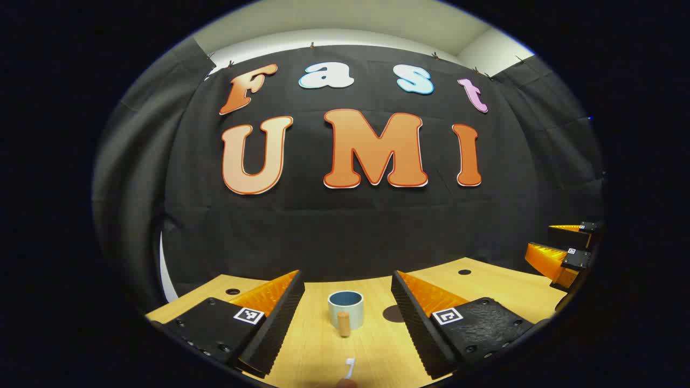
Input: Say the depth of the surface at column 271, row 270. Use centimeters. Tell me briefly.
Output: The surface at column 271, row 270 has a depth from the camera of 58.3 centimeters.
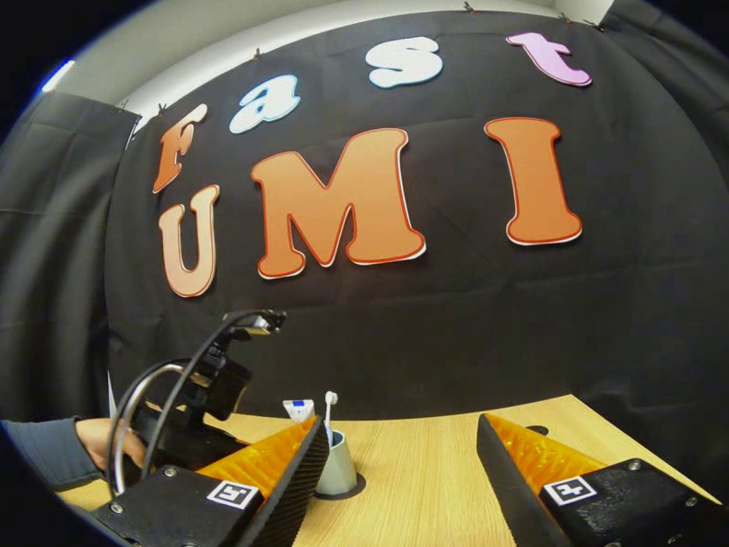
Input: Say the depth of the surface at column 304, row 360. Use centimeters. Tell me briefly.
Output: The surface at column 304, row 360 has a depth from the camera of 59.6 centimeters.
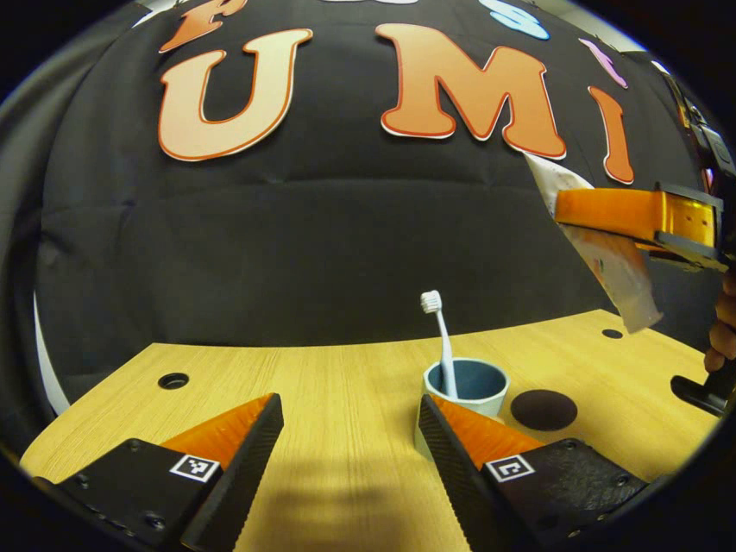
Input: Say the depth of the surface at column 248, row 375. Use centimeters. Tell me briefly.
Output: The surface at column 248, row 375 has a depth from the camera of 38.6 centimeters.
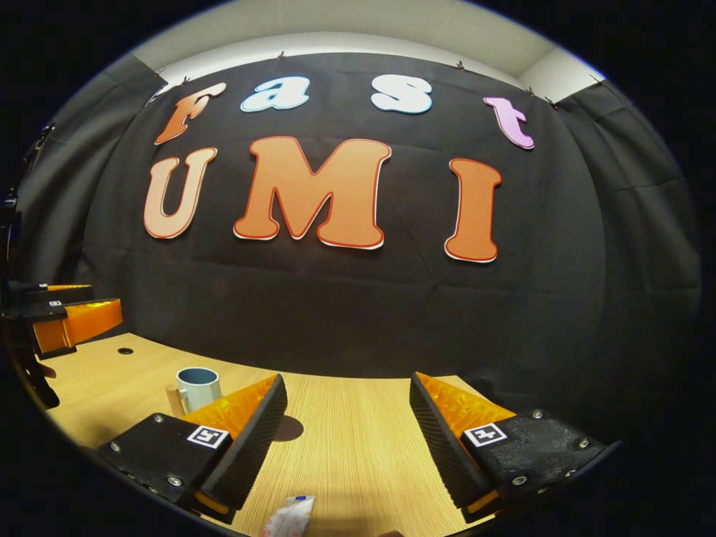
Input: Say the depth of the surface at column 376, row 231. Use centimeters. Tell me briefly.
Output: The surface at column 376, row 231 has a depth from the camera of 51.8 centimeters.
